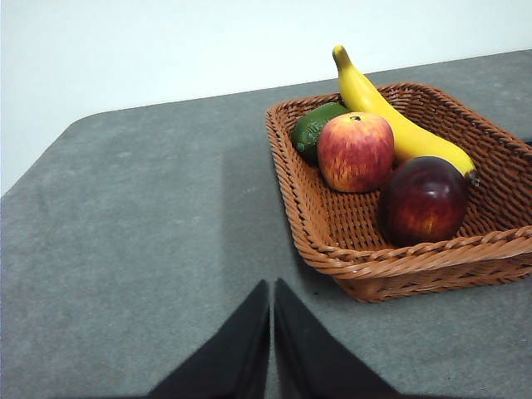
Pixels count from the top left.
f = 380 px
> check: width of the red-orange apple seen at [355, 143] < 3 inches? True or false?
True.
